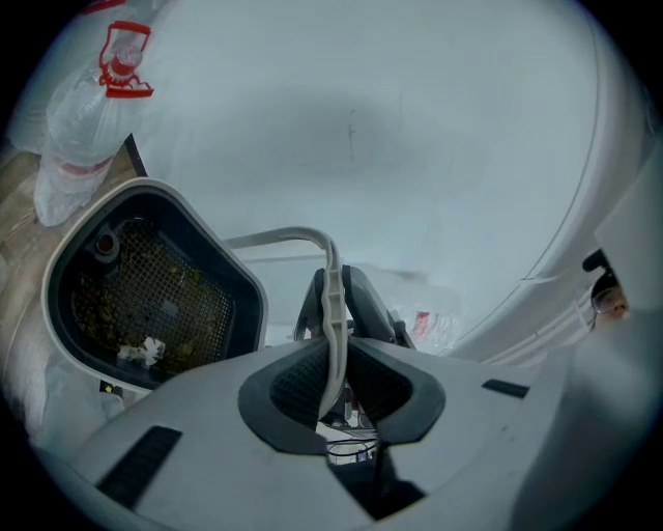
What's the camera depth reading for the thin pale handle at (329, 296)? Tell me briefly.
Around 4 in.

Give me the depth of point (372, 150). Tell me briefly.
Maybe 14 in.

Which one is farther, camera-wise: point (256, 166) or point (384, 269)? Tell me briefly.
Point (384, 269), it's more distant.

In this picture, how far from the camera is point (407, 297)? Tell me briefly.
23 in from the camera.

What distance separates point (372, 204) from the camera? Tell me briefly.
The camera is 18 in from point (372, 204).

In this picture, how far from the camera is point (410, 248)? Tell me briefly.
Around 22 in.

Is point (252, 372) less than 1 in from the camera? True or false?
false

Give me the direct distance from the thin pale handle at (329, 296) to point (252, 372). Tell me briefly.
3 in

